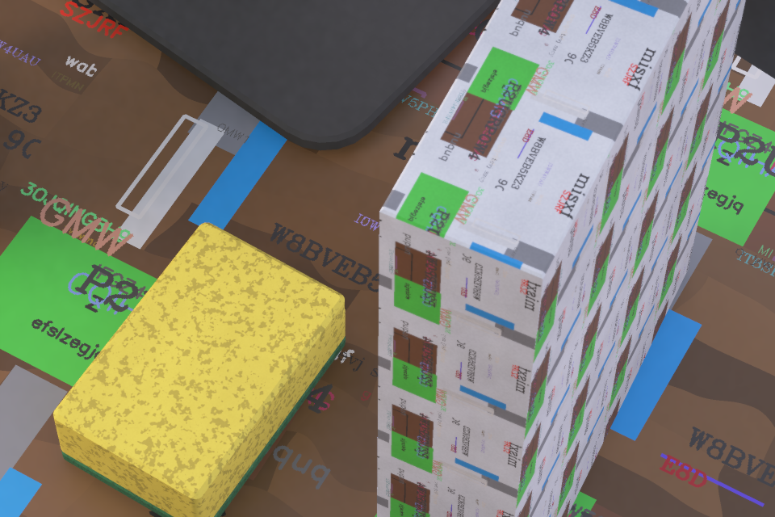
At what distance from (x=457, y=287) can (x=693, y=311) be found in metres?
0.319

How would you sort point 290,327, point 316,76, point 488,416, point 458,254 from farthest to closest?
point 316,76 > point 290,327 > point 488,416 > point 458,254

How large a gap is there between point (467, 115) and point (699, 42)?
117 millimetres

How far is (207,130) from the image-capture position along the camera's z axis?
3.572 feet

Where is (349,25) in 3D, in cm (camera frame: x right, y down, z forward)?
(-1.7, -10.5, 110.7)

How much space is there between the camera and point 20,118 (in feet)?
3.581

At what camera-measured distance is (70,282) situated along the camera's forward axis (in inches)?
41.23

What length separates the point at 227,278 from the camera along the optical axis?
1005 millimetres

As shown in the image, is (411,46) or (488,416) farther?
(411,46)

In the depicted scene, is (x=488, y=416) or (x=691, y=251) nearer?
(x=488, y=416)

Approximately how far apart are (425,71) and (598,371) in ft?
0.772

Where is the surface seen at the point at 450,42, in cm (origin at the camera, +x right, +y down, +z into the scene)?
(2.8, -9.7, 110.4)

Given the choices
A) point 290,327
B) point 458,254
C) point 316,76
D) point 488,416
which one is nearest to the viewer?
point 458,254

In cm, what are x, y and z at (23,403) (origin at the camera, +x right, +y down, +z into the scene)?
(-15.1, 6.0, 101.7)

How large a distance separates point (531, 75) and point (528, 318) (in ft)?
0.248

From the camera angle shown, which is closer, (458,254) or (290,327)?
(458,254)

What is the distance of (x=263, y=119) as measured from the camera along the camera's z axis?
108.6cm

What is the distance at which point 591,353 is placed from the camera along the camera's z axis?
2.861ft

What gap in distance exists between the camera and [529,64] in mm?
755

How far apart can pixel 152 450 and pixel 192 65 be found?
0.210 meters

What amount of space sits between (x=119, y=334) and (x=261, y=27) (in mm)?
185

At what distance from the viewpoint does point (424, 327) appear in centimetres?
77.2

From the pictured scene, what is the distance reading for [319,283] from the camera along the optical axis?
1.005 meters
